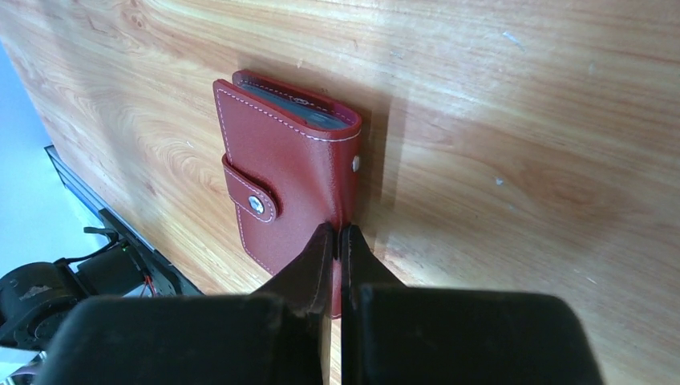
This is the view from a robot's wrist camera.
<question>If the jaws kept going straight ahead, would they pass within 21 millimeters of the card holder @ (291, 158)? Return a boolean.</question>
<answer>false</answer>
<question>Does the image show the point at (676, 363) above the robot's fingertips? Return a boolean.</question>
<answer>False.</answer>
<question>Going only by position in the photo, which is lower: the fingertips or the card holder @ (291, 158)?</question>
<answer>In the photo, the fingertips appear lower than the card holder @ (291, 158).</answer>
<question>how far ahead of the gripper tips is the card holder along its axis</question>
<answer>Looks like 13 millimeters.</answer>
